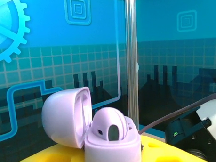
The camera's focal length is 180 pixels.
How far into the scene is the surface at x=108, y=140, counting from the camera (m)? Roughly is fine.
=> 0.06 m
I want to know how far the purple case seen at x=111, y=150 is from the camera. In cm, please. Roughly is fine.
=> 6 cm
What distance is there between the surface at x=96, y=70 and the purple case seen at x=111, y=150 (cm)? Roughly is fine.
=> 71 cm
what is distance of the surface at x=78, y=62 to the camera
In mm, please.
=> 697 mm
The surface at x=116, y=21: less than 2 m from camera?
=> yes
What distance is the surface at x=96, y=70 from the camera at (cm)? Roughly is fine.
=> 76 cm
